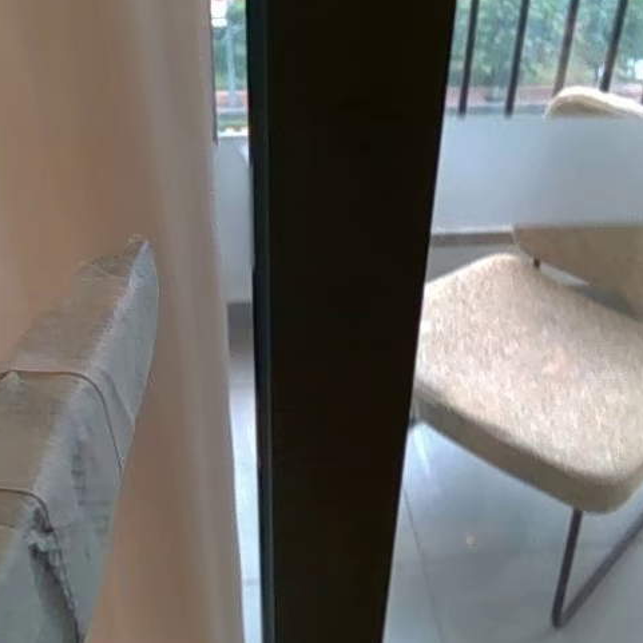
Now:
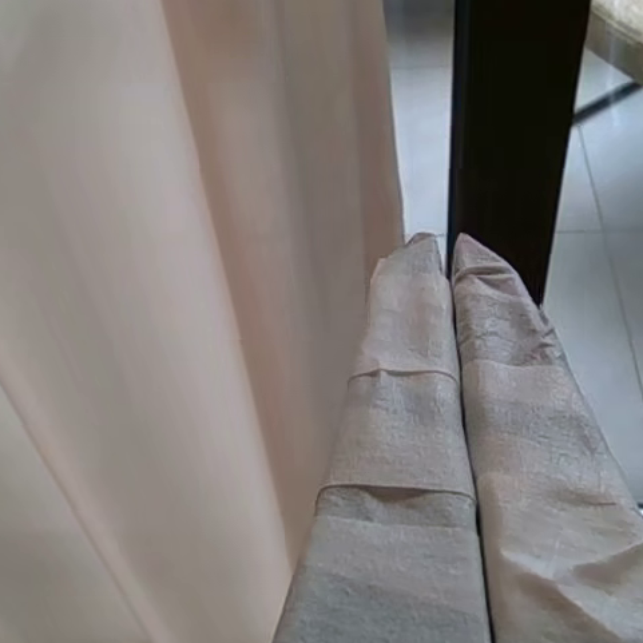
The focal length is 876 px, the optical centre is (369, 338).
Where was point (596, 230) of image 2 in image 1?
[415, 562]
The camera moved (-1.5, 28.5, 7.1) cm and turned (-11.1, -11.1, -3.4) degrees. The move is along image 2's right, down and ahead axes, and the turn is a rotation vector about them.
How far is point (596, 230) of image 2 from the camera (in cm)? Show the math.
Same point in image 1: (415, 562)
Lens distortion: small
Corrected for the turn = (415, 562) rotated by (11.1, 11.1, 3.4) degrees = (577, 398)
Parallax in y = 398 − 230 = 168 px
Pixels from centre = 398 − 338 = 60 px
Depth = (focal length × move down − pixels from centre × move ahead) ÷ parallax = (876 × 28.5 − 60 × 7.1) ÷ 168 = (24966 − 426) ÷ 168 = 24540 ÷ 168 = 146.1 cm
